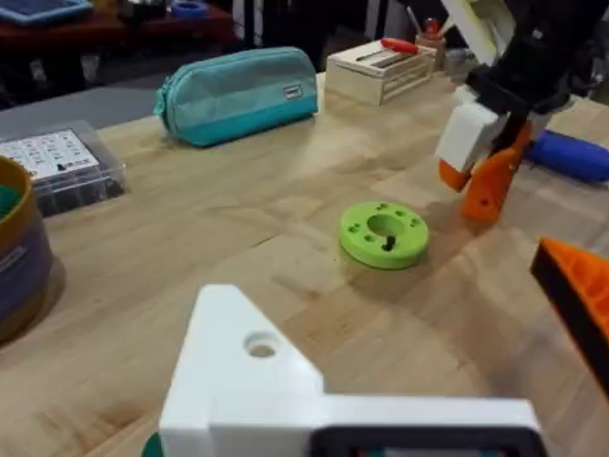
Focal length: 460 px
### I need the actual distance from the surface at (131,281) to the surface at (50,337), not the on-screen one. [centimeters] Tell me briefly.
Best guess: 7.4 cm.

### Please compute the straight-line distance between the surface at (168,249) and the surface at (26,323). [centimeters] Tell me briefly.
Estimated: 12.6 cm.

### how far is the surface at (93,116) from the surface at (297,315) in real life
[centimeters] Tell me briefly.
I get 94.8 cm.

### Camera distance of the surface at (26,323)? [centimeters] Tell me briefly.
The surface at (26,323) sits about 34.8 cm away.

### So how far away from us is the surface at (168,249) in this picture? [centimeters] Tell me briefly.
43.1 cm from the camera.

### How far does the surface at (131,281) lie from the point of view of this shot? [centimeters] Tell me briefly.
Somewhere near 39.5 cm.

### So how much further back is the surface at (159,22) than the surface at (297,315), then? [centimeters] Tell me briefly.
Close to 104.8 cm.

